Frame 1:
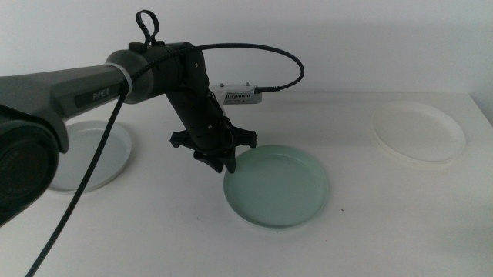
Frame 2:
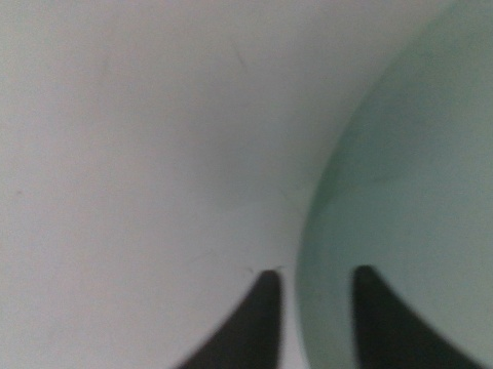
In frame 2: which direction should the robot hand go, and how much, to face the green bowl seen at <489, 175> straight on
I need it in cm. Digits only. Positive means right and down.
[6.0, -1.4]
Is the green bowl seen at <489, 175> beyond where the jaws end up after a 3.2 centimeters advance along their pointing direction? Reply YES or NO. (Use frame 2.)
YES
